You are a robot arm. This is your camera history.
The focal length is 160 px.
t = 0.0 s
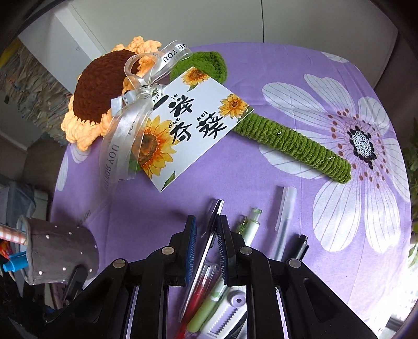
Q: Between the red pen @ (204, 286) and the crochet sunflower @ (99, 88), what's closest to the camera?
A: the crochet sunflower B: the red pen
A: B
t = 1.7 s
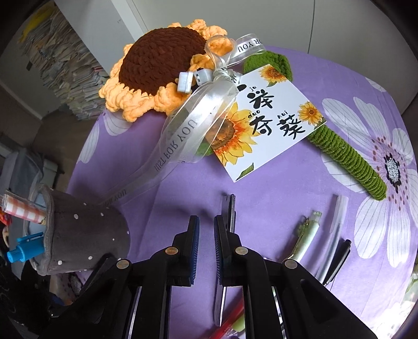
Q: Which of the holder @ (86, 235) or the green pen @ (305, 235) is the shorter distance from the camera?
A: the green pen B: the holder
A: B
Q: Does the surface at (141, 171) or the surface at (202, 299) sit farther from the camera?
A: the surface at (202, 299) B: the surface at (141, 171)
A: B
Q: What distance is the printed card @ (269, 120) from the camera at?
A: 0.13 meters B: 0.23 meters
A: A
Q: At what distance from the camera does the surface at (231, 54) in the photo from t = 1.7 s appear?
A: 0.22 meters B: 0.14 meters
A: B
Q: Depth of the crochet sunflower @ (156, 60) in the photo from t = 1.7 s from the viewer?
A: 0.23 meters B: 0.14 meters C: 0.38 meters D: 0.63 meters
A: B
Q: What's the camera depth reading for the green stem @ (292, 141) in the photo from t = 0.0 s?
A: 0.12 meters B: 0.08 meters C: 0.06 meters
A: A
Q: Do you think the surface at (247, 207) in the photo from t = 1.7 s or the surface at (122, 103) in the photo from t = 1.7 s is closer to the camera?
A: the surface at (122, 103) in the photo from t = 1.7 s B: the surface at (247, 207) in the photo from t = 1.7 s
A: B
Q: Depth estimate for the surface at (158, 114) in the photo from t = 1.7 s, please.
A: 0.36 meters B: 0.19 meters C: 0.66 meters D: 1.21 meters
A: B
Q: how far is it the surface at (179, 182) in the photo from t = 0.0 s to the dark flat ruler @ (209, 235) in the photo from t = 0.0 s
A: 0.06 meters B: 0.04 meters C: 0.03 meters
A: A
